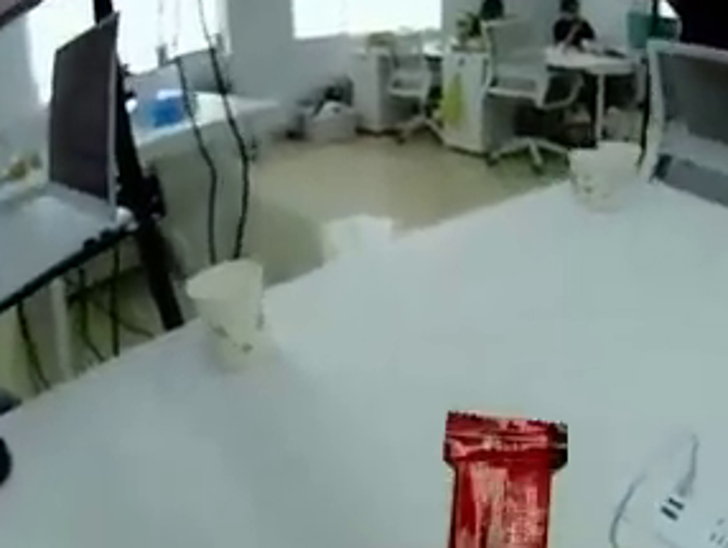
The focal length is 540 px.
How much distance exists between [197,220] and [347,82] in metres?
3.018

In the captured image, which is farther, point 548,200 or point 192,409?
point 548,200

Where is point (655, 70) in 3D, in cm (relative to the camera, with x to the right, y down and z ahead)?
(84.0, -64.3, 137.8)

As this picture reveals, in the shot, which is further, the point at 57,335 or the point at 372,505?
the point at 57,335

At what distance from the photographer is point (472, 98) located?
365.2 cm

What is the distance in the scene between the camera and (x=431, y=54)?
396.2 centimetres

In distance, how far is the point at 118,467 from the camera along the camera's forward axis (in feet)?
1.341

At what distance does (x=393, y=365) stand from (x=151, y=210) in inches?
19.73

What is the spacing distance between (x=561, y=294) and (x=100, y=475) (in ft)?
1.623

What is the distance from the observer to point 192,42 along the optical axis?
4.139 metres

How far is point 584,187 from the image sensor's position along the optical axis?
76.5 cm

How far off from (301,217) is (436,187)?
85.5cm

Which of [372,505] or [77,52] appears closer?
[372,505]

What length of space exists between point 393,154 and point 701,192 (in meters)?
2.859

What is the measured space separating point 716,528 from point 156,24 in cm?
475.2

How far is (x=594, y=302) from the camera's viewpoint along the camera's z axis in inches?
21.16

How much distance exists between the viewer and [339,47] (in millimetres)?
4746

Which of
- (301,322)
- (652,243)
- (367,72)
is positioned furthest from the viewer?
(367,72)

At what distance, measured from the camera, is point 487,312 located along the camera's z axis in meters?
0.544

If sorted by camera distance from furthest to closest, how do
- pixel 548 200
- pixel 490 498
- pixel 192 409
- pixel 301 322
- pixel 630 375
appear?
pixel 548 200 > pixel 301 322 > pixel 192 409 > pixel 630 375 > pixel 490 498

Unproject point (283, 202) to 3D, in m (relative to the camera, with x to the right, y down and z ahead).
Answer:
(-0.511, -0.443, 3.347)

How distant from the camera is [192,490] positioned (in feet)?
1.241

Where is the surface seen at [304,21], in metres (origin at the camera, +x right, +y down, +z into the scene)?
(-0.642, -2.268, 4.530)
